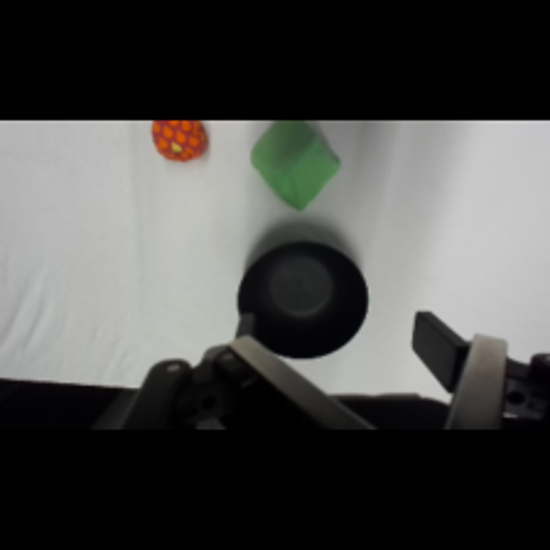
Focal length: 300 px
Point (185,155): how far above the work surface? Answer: Its height is 4.0 centimeters.
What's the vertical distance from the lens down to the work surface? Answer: It's 42.7 centimeters up.
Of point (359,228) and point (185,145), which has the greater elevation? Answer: Point (185,145) is higher.
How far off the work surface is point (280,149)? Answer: Its height is 3.3 centimeters.
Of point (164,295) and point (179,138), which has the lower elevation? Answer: It's point (164,295).
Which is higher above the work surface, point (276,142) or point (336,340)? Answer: It's point (336,340).
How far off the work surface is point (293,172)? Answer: Its height is 4.4 centimeters.
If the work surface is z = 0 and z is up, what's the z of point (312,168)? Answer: Its height is 3.4 centimeters.
